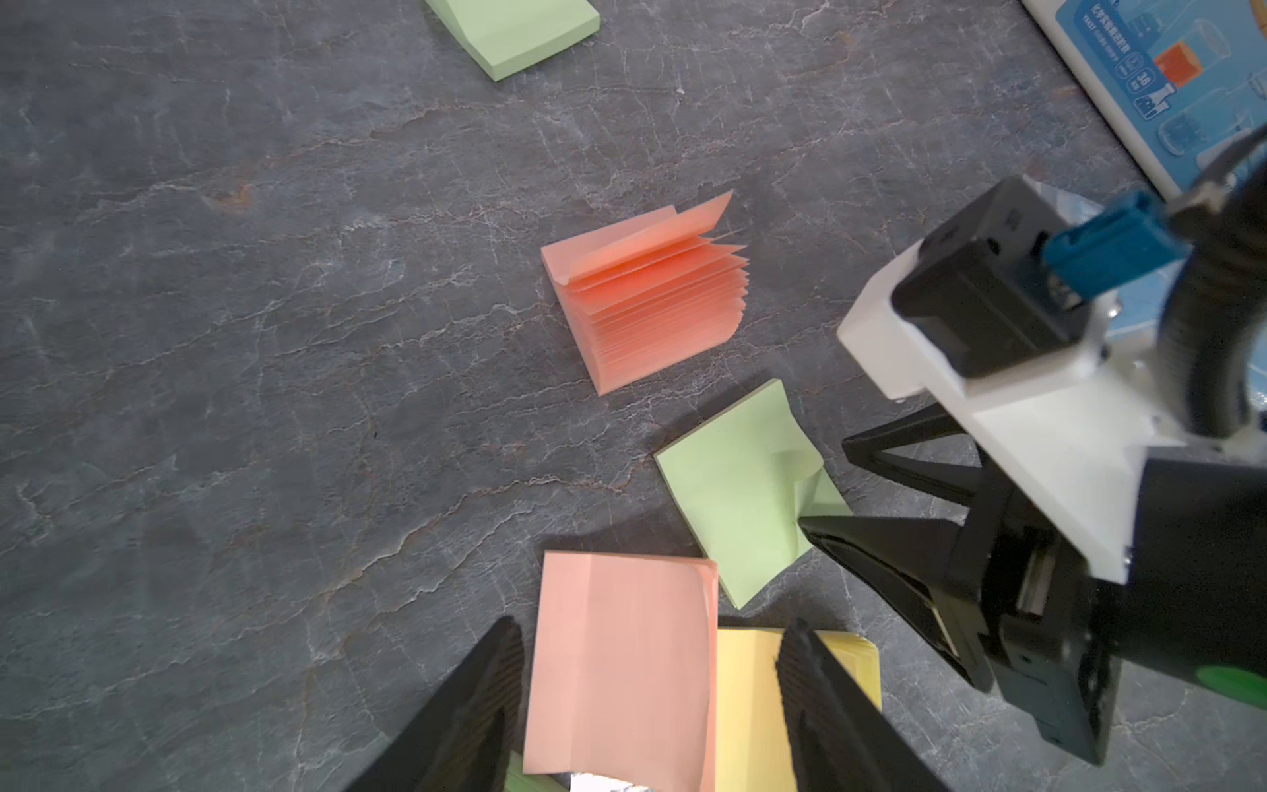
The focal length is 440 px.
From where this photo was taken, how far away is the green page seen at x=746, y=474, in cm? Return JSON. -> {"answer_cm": 22.4}
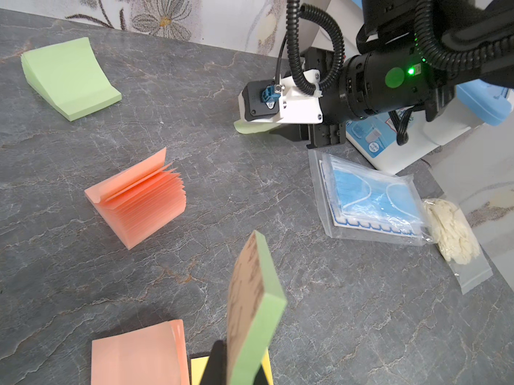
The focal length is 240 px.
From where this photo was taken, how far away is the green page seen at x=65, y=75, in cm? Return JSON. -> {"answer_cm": 29.6}
